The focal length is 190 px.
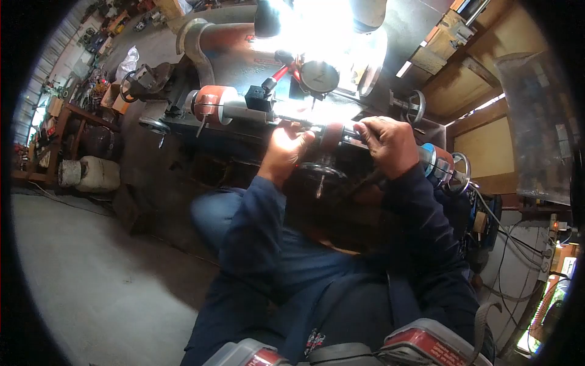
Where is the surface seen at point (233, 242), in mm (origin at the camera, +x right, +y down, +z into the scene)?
(-122, 103, 328)

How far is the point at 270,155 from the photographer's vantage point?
0.341 metres

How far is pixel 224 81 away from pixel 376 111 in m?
0.444

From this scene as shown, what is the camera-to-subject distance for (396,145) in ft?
0.784

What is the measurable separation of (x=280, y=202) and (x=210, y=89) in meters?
0.271

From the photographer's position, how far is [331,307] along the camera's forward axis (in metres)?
0.266

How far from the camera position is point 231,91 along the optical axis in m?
0.327

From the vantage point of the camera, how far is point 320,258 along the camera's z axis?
0.465 meters

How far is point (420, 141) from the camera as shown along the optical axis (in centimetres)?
104.7

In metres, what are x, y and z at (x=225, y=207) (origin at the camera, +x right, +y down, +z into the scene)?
(-0.154, 0.044, 0.375)

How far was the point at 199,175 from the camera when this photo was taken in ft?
2.806

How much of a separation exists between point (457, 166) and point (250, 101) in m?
0.466

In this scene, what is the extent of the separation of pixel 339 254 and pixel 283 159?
303mm

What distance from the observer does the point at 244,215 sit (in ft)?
1.095

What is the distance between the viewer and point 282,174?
35.8cm

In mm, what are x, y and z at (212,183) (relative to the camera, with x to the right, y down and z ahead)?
(-419, -17, 851)

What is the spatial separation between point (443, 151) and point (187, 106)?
54.9 centimetres
